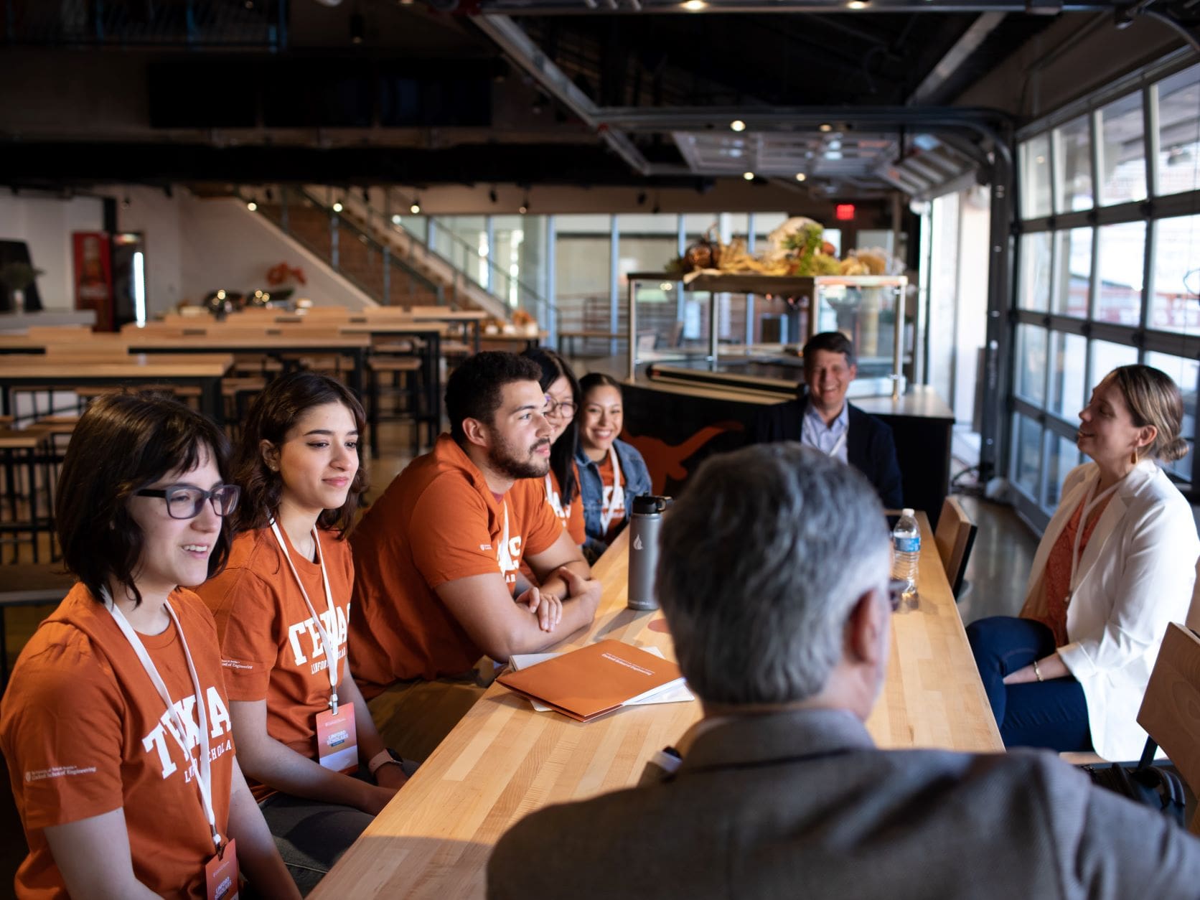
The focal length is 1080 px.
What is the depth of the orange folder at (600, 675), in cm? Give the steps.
Opposite edges: (497, 680), (680, 676)
Actual size ~ 33.9 cm
Apparent size = sqrt((680 - 497)**2 + (680 - 676)**2) = 183 px
Distance = focal length * actual size / apparent size = 1080 * 33.9 / 183 = 200.1 cm
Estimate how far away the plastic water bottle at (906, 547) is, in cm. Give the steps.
Opposite edges: (906, 508), (906, 596)
Actual size ~ 23.2 cm
Apparent size = 596 - 508 = 88 px
Distance = focal length * actual size / apparent size = 1080 * 23.2 / 88 = 284.7 cm
